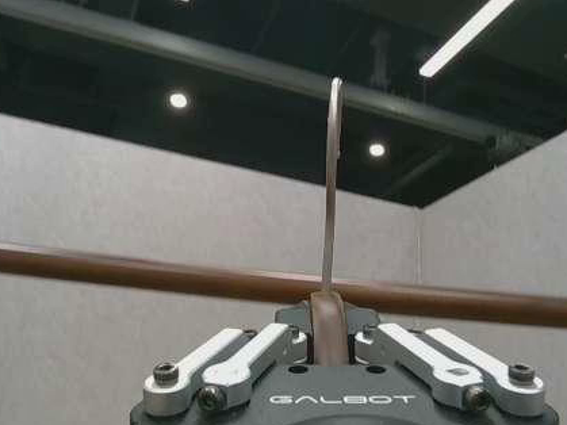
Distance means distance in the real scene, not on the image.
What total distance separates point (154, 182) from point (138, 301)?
47.5cm

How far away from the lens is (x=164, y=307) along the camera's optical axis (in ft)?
6.567

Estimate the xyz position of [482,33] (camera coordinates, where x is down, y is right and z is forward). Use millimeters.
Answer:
(-1230, 1363, 3540)

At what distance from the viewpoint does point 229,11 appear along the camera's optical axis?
13.988 feet

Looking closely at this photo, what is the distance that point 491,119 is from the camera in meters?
4.825

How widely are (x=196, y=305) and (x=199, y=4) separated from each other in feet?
9.846

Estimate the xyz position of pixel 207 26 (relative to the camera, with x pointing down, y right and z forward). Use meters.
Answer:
(-1.583, -0.640, 4.460)

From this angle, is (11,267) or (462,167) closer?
(11,267)

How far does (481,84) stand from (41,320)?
12.783 ft

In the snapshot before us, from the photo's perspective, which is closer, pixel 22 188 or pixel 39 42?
pixel 22 188

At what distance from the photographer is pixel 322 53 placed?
4.609 meters

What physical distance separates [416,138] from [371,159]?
2.839ft

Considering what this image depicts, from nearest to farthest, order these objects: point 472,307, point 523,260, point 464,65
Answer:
point 472,307, point 523,260, point 464,65

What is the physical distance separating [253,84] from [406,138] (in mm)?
1580

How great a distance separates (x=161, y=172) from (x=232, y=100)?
10.729ft

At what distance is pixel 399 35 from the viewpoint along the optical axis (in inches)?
167.49

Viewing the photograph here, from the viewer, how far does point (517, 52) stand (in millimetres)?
3667

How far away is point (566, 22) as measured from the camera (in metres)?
3.355

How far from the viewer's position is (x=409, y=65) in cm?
458.0

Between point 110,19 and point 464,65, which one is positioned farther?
point 464,65

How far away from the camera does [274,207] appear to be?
2.247 metres

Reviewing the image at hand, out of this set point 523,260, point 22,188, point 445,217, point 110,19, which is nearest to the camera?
point 523,260

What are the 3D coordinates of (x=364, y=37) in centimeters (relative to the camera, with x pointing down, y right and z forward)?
(-146.4, 67.9, 435.1)
